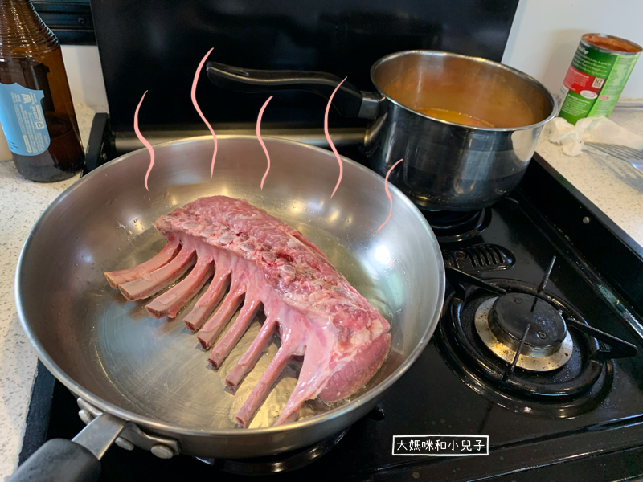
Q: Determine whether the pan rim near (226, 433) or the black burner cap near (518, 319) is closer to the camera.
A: the pan rim
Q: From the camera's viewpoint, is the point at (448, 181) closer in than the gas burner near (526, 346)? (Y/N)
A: N
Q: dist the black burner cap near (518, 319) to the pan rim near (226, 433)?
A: approx. 25.1cm
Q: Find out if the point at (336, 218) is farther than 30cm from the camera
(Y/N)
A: Y
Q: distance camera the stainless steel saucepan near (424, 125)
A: approx. 48.9cm
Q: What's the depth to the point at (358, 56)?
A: approx. 60.0cm
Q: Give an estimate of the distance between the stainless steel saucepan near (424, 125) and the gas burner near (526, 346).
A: approx. 19.9cm
